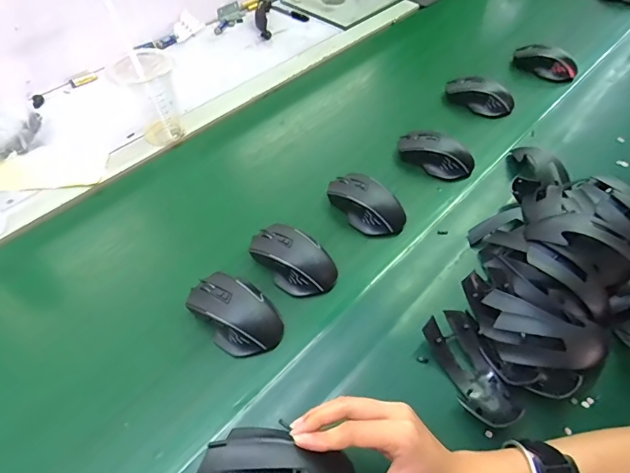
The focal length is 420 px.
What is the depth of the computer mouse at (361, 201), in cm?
59.2
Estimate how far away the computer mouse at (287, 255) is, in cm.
53.3
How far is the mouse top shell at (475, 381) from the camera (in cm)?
43.9
